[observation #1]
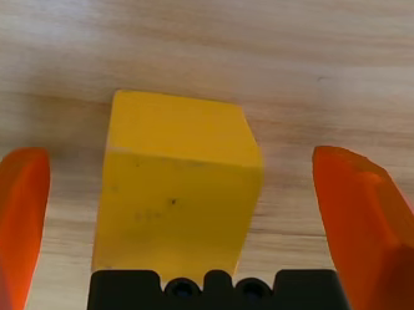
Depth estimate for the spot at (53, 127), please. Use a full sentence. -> Seen from the camera, the spot at (53, 127) lies at a depth of 15 centimeters.
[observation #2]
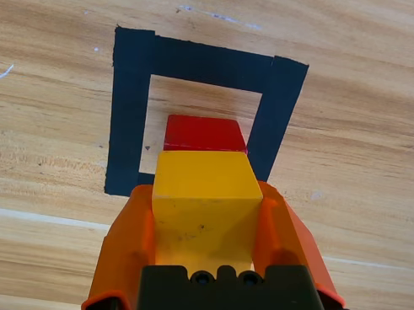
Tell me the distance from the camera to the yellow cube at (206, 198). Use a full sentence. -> The distance from the camera to the yellow cube at (206, 198) is 12 centimeters.
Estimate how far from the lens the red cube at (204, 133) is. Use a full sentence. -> The depth of the red cube at (204, 133) is 17 centimeters.
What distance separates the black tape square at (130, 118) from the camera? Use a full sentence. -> The camera sees the black tape square at (130, 118) at a depth of 19 centimeters.
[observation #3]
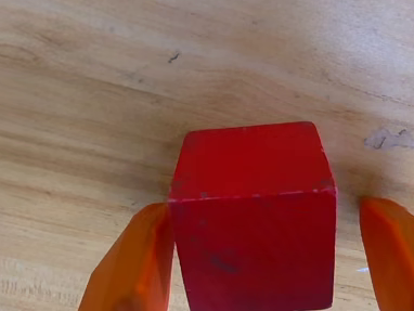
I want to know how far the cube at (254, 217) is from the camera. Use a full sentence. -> Looking through the camera, the cube at (254, 217) is about 10 centimeters away.
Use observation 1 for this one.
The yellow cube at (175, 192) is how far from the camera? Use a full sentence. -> The distance from the camera to the yellow cube at (175, 192) comes out to 12 centimeters.
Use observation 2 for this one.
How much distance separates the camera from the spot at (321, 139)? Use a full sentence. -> Relative to the camera, the spot at (321, 139) sits at a depth of 20 centimeters.
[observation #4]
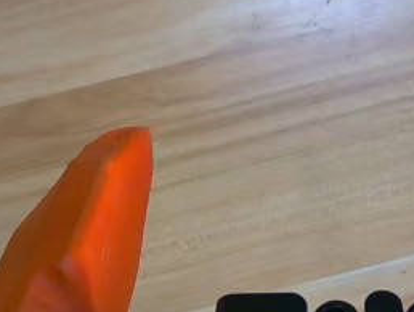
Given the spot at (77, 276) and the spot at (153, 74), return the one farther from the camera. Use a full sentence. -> Of the spot at (77, 276) and the spot at (153, 74), the more remote from the camera is the spot at (153, 74).
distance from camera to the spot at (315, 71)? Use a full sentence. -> The depth at the spot at (315, 71) is 28 centimeters.
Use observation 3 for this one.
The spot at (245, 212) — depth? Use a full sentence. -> The camera sees the spot at (245, 212) at a depth of 10 centimeters.
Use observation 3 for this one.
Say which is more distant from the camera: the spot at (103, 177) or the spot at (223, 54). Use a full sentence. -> Measured from the camera, the farther of the spot at (103, 177) and the spot at (223, 54) is the spot at (103, 177).
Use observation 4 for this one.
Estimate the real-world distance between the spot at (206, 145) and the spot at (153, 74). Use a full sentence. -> As the crow flies, the spot at (206, 145) to the spot at (153, 74) is 4 centimeters.
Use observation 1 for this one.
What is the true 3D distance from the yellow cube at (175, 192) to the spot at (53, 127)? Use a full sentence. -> The distance of the yellow cube at (175, 192) from the spot at (53, 127) is about 5 centimeters.
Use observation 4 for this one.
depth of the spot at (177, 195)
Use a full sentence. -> From where the picture was taken, the spot at (177, 195) is about 32 centimeters away.
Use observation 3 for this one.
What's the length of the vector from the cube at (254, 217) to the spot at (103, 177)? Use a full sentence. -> The distance separating the cube at (254, 217) and the spot at (103, 177) is roughly 7 centimeters.
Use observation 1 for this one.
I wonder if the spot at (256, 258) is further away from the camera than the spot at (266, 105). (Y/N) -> Y
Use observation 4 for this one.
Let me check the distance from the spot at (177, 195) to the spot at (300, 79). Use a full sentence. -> The segment joining the spot at (177, 195) and the spot at (300, 79) has a length of 8 centimeters.
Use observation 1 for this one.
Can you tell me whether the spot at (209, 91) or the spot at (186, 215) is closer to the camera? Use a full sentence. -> Checking the spot at (209, 91) against the spot at (186, 215), the one with less depth is the spot at (186, 215).
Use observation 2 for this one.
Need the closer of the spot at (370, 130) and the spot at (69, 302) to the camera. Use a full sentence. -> Between the spot at (370, 130) and the spot at (69, 302), the one more in the foreground is the spot at (370, 130).
